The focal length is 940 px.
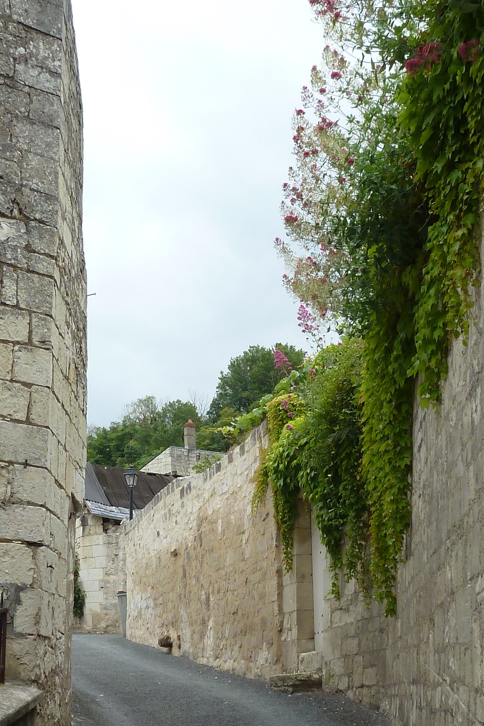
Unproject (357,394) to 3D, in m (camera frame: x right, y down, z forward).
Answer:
(1.16, 0.33, 9.48)

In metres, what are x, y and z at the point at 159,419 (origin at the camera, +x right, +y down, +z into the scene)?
(-4.54, 3.22, 51.96)

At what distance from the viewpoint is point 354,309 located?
6.66 meters

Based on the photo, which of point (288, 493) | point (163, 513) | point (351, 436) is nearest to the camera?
point (351, 436)

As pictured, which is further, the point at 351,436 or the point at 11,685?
the point at 351,436

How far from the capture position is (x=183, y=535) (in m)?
17.1

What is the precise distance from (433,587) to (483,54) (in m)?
2.99

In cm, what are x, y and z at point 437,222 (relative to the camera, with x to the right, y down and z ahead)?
(106, -75, 527)

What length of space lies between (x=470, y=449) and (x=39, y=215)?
3719 mm

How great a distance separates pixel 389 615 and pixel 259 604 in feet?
16.3

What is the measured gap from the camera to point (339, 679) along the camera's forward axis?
379 inches

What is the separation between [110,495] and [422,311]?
30568 millimetres

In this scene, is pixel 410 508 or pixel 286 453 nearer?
pixel 410 508

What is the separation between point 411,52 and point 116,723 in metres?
6.24

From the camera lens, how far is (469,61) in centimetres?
397

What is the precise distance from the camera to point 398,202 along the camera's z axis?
18.3ft

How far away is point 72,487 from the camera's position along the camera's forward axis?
769 cm

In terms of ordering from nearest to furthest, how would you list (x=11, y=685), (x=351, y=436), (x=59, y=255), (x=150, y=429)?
(x=11, y=685) < (x=59, y=255) < (x=351, y=436) < (x=150, y=429)

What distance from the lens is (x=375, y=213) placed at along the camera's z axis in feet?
18.7

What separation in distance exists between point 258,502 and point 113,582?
14.2m

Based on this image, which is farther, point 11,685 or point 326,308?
point 326,308

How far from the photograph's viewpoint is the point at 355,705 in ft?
28.8

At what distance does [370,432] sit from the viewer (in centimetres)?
791
